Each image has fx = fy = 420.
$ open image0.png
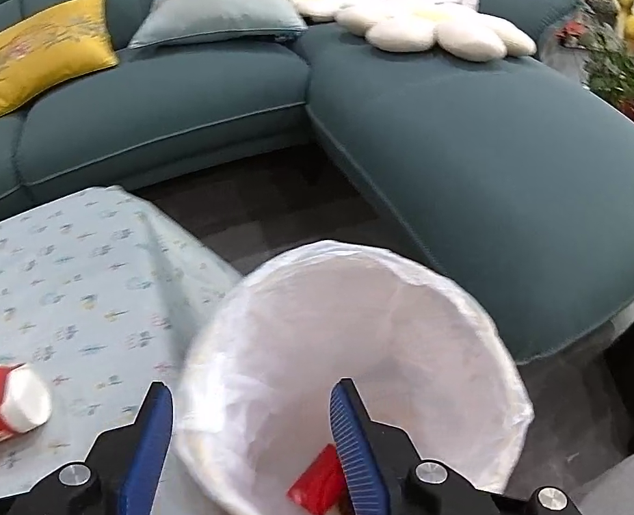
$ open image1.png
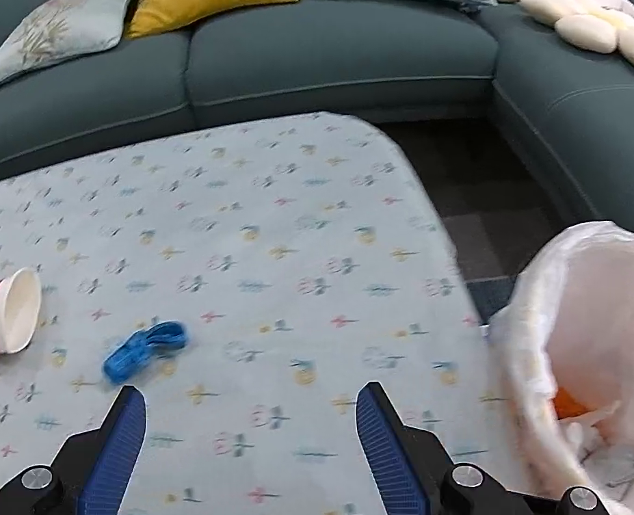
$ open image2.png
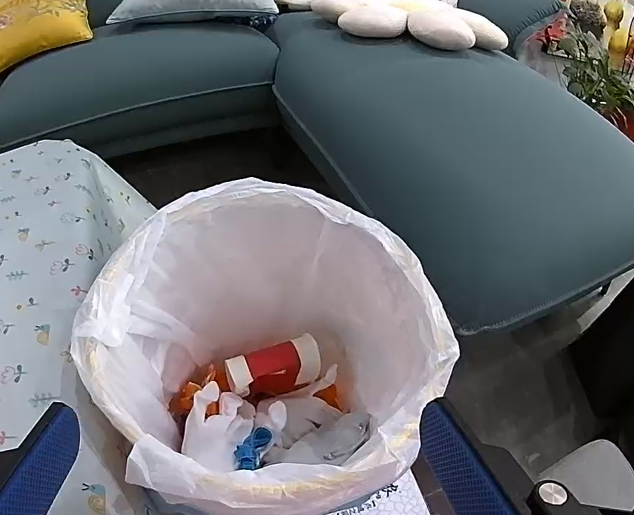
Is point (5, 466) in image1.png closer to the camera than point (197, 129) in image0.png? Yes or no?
yes
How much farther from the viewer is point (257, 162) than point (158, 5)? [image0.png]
314 mm
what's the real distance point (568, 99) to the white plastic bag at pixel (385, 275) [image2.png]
824 mm
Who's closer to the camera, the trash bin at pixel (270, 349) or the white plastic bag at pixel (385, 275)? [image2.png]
the white plastic bag
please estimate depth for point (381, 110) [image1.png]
950 mm
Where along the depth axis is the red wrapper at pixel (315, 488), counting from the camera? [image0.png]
336 mm
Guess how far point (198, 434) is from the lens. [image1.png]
251 mm
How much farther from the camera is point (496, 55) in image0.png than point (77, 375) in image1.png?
536 mm
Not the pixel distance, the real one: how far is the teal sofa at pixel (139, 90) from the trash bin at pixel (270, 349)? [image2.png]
719 mm
